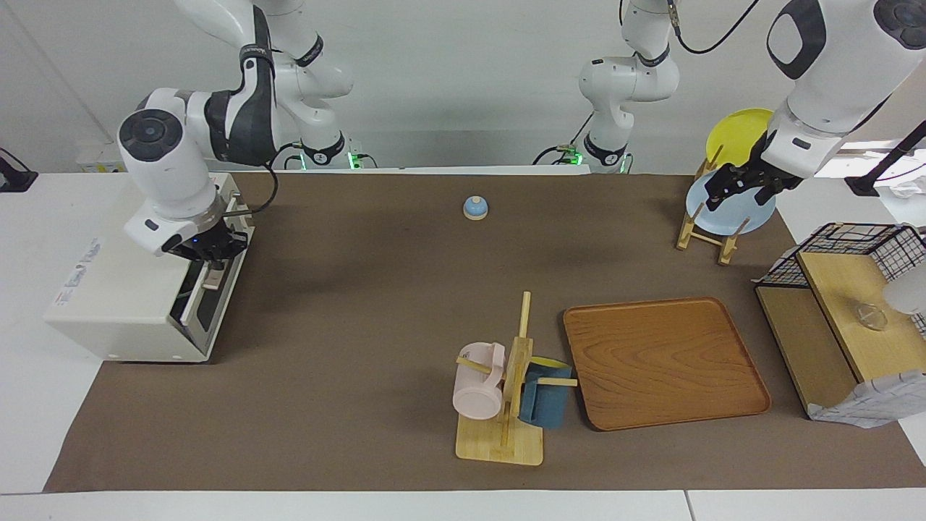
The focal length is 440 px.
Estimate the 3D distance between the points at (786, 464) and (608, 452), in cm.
32.8
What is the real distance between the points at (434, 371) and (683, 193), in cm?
82.8
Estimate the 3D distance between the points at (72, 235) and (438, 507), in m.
1.085
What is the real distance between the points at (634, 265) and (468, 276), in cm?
40.3
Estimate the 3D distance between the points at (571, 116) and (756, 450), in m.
1.400
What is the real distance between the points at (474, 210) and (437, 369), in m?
0.427
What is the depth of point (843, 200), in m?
1.229
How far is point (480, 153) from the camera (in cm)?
199.7
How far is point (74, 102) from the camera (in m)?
1.677
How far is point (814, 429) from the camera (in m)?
0.860
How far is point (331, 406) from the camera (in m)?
0.866
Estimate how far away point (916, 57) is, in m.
0.477
